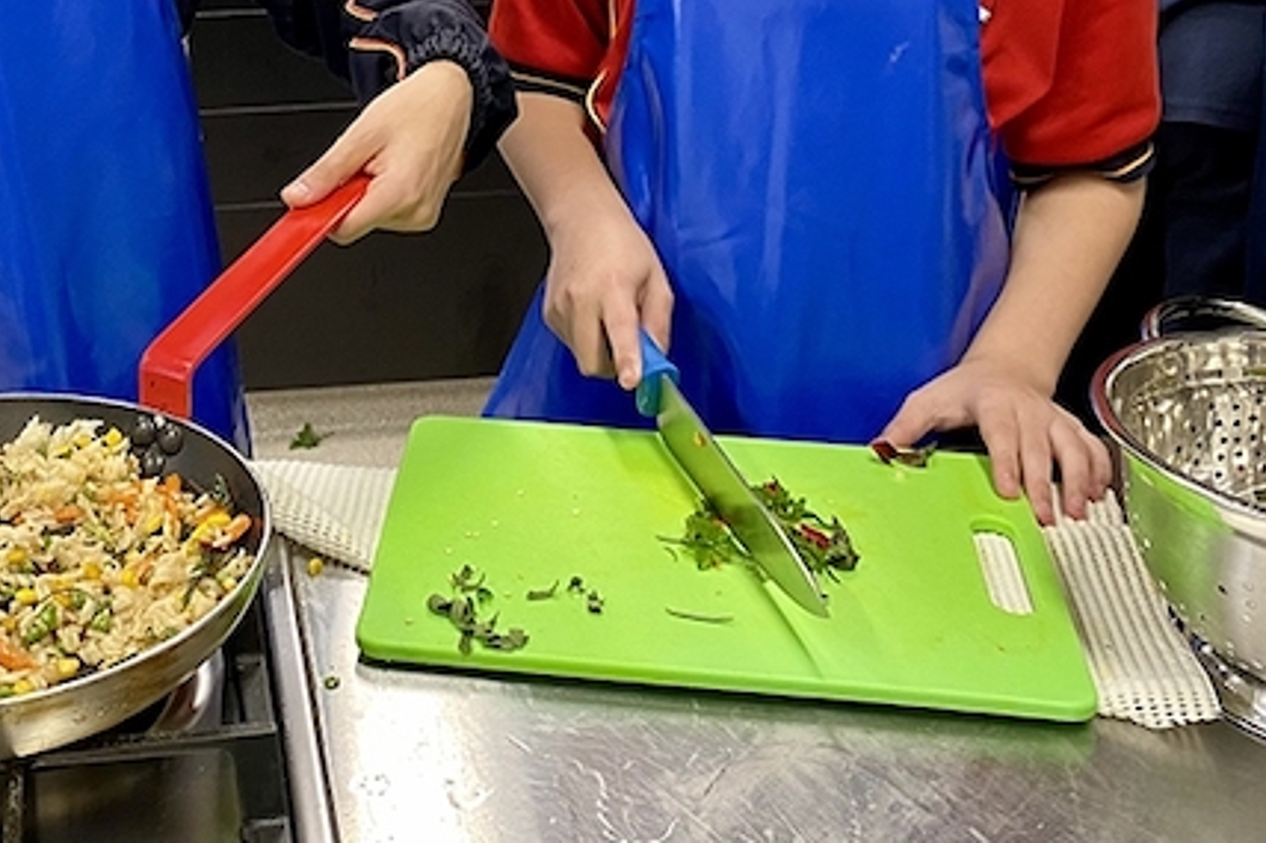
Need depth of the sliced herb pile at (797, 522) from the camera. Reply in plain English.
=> The depth of the sliced herb pile at (797, 522) is 1.45 m.
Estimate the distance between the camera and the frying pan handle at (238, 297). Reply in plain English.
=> The camera is separated from the frying pan handle at (238, 297) by 1.38 m.
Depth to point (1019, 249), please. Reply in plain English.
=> Measured from the camera, point (1019, 249) is 1.72 m away.
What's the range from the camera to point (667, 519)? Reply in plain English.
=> Relative to the camera, point (667, 519) sits at a depth of 1.47 m.
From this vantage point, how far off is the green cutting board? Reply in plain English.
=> The green cutting board is at a depth of 1.37 m.
